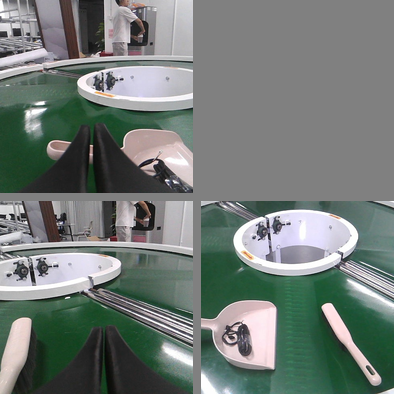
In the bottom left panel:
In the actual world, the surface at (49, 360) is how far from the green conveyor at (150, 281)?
Around 52.8 cm.
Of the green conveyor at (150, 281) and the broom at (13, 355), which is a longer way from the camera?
It's the green conveyor.
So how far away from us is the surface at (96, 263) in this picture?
About 109.6 cm from the camera.
